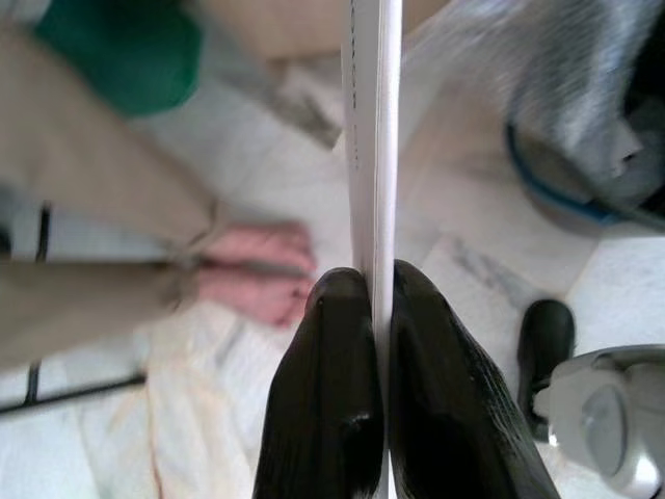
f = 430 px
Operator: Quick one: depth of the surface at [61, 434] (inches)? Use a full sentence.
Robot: The distance between the lens and the surface at [61, 434] is 31.9 inches.
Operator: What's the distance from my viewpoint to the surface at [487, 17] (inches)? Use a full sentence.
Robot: The scene depth at the surface at [487, 17] is 14.5 inches.
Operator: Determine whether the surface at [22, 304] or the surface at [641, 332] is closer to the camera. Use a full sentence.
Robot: Looking at the surface at [22, 304] and the surface at [641, 332], what sits nearer the lens is the surface at [22, 304].
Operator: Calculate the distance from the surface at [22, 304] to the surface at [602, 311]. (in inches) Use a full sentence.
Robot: Measured point to point, the surface at [22, 304] and the surface at [602, 311] are 27.2 inches apart.
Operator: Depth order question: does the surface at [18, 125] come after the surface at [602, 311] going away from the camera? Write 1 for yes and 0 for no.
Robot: 0
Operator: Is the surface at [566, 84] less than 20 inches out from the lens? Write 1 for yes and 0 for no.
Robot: 1
